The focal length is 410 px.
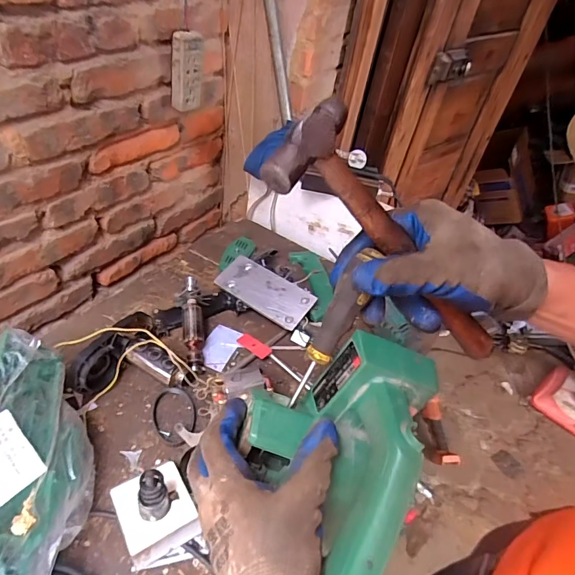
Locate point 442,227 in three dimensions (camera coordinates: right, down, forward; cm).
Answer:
(11.0, -4.3, 30.2)

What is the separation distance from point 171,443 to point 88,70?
59.4 cm

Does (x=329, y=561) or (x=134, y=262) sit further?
(x=134, y=262)

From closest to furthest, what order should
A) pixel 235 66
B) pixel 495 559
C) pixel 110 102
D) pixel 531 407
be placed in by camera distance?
pixel 495 559 → pixel 110 102 → pixel 235 66 → pixel 531 407

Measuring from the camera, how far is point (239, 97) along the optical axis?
0.984 metres

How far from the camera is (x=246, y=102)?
0.991m

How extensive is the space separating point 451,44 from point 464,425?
3.936 feet

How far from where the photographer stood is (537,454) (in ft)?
4.821

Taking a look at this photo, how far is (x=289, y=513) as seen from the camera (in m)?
0.269

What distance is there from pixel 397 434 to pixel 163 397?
387 mm

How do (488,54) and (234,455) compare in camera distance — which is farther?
(488,54)

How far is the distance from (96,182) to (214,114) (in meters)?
0.351

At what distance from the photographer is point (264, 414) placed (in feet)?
1.033

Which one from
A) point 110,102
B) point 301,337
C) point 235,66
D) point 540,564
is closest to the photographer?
point 540,564

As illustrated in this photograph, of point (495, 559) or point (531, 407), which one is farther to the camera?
point (531, 407)

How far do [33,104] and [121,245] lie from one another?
1.130 ft

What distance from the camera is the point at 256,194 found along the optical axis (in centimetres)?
92.9

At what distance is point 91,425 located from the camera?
1.727 ft

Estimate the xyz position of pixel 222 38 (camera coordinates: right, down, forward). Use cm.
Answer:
(-14.2, -53.5, 88.9)

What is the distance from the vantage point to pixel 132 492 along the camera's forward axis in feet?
1.499

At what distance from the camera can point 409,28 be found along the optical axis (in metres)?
1.001

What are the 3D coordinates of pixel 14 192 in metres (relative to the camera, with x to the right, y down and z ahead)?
(-0.441, -0.152, 0.645)

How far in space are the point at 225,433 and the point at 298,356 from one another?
349 mm
